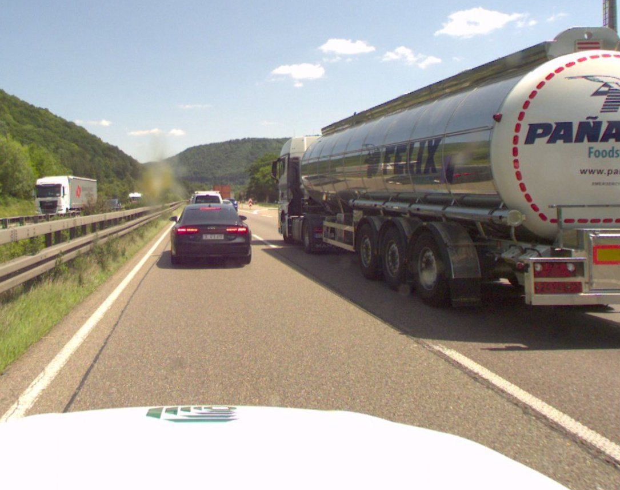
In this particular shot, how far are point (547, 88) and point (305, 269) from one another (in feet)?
22.0

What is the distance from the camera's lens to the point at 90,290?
8.64m

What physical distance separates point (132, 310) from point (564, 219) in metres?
5.21

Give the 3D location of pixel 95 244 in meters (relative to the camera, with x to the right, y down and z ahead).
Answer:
(-4.78, 0.03, 11.63)

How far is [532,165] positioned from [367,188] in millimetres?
5186

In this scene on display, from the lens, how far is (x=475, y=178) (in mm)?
7371

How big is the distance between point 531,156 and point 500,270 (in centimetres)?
171

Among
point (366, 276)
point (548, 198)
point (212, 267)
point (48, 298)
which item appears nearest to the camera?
point (548, 198)

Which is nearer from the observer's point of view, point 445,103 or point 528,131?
point 528,131

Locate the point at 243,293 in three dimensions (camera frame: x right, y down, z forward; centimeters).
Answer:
(-111, 75, 890)

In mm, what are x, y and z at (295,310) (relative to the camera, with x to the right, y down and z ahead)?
(-271, 877, 7888)

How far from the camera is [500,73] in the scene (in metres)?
7.95

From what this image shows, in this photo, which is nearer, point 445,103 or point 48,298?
point 48,298

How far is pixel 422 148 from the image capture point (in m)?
8.70

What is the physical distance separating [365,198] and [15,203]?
239 ft

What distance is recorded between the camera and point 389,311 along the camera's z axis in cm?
785

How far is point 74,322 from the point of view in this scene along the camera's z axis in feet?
21.6

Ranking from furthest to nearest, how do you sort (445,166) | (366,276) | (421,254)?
(366,276)
(421,254)
(445,166)

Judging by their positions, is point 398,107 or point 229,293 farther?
point 398,107

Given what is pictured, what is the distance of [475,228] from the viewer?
8728mm

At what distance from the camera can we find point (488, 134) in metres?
6.96

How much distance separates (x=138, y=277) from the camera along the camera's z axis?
10632 millimetres

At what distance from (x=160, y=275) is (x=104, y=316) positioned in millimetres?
3889
